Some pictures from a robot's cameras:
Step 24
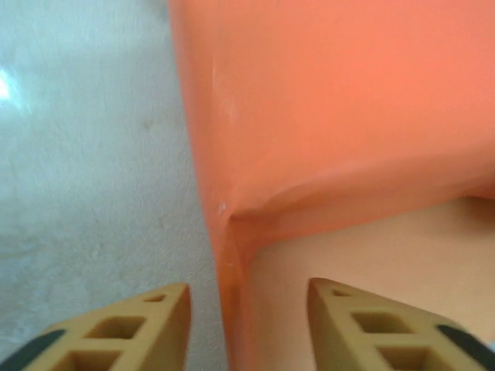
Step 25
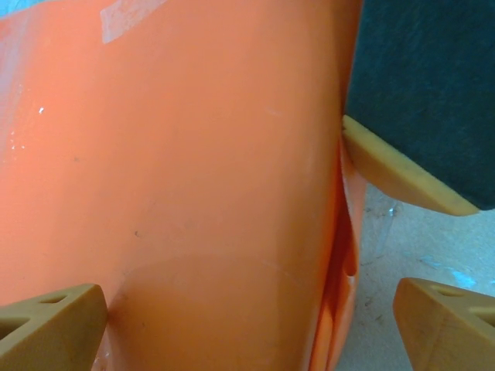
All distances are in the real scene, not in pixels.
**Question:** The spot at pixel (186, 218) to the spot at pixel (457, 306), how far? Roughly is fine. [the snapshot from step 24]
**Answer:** 12 cm.

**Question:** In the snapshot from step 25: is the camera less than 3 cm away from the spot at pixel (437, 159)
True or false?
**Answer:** False.

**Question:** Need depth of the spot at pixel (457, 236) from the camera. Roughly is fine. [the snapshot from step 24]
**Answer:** 14 cm.

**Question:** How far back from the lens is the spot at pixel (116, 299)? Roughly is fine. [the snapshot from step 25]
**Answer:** 10 cm.

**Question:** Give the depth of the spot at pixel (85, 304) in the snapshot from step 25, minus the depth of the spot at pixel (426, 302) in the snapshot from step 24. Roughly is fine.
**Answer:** -4 cm.

